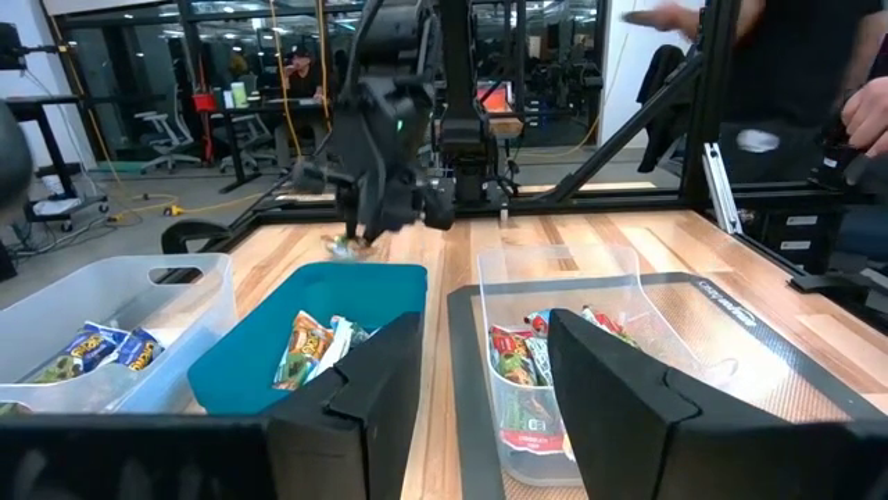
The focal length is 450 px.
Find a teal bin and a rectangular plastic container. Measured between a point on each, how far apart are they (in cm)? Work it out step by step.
Teal bin: pixel (368, 292), depth ≈ 43.7 cm
Rectangular plastic container: pixel (113, 296), depth ≈ 44.6 cm
Difference across the image ≈ 25.8 cm
Depth difference = 44.6 − 43.7 = 0.9 cm
Total distance = √(difference across the image² + depth difference²) = √(25.8² + 0.9²) = 25.8 cm
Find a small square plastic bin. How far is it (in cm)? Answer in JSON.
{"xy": [537, 278], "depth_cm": 51.7}
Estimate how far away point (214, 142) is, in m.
3.84
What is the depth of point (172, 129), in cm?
388.5
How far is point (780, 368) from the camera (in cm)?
36.7
